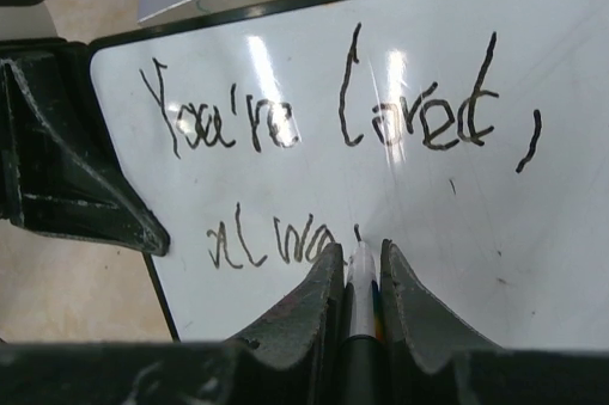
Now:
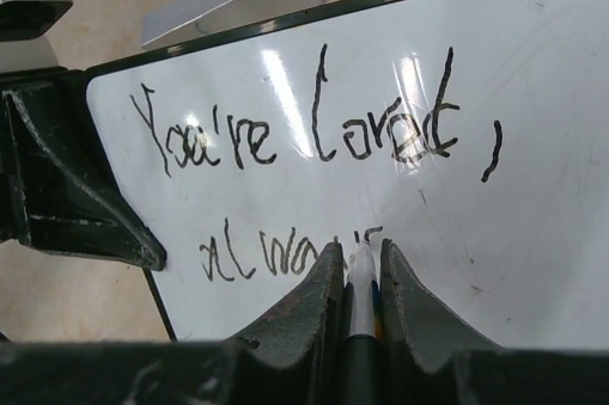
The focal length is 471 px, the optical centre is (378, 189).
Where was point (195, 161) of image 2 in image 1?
[208, 142]
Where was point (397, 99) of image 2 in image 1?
[433, 84]
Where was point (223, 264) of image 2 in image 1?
[231, 251]
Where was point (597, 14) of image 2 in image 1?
out of view
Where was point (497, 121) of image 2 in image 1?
[537, 110]
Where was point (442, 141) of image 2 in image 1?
[477, 129]
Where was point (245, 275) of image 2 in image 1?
[255, 262]
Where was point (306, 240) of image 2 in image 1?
[324, 228]
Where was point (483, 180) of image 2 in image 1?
[518, 171]
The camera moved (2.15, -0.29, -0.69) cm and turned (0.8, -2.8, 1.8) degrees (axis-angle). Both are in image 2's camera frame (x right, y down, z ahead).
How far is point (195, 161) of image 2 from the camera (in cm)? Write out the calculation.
Same point in image 1: (208, 142)
Lens distortion: small
Corrected for the turn = (208, 142) rotated by (-0.8, 2.8, -1.8) degrees = (233, 154)
Disparity in x = 233 - 195 = 38 px
Pixels from centre = 233 - 378 = -145 px
Depth = (focal length · move right - pixels from centre · move ahead) / disparity = (471 · 2.15 - (-145) · (-0.69)) / 38 = (1012.65 - 100.05) / 38 = 912.6 / 38 = 24.0 cm
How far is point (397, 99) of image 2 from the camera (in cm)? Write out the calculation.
Same point in image 1: (433, 84)
Lens distortion: small
Corrected for the turn = (433, 84) rotated by (-0.8, 2.8, -1.8) degrees = (453, 88)
Disparity in x = 453 - 397 = 56 px
Pixels from centre = 453 - 378 = 75 px
Depth = (focal length · move right - pixels from centre · move ahead) / disparity = (471 · 2.15 - 75 · (-0.69)) / 56 = (1012.65 - (-51.75)) / 56 = 1064.4 / 56 = 19.0 cm
